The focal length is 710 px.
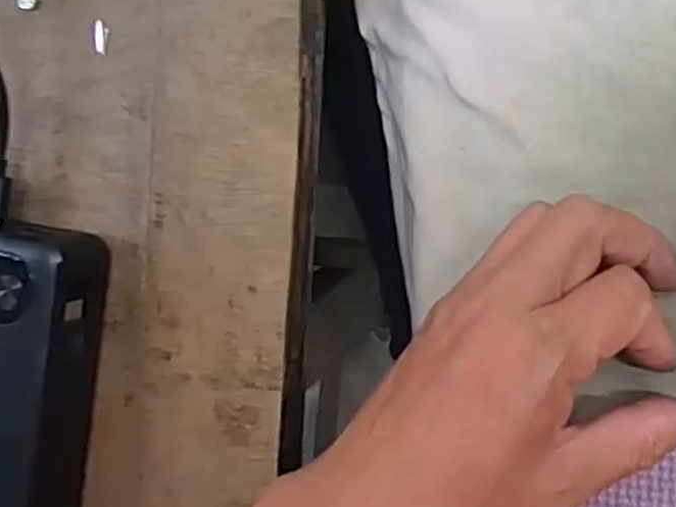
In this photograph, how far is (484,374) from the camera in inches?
7.61

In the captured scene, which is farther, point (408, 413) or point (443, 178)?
point (443, 178)

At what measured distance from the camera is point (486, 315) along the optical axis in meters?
0.201

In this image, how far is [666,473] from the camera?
0.775ft

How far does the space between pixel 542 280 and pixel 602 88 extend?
2.87 inches

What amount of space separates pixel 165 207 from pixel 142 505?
103 mm

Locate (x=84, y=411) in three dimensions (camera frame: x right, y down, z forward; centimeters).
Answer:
(-8.2, 5.1, 28.6)

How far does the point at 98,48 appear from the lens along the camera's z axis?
0.882ft

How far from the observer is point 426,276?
26.8cm

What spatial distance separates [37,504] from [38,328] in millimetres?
61

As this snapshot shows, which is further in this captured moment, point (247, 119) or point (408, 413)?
point (247, 119)

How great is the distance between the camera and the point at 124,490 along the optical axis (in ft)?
0.949

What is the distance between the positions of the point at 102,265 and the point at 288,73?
0.306 feet

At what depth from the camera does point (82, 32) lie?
27.2 centimetres

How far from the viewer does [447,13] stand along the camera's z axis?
0.246 meters

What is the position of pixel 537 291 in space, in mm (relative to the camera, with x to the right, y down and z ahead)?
(57, 11, 200)

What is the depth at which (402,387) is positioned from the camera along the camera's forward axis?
21.7cm

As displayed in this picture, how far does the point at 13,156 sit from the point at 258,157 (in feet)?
0.293

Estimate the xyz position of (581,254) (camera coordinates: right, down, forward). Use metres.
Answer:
(0.072, 0.001, 0.201)

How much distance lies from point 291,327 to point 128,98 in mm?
99
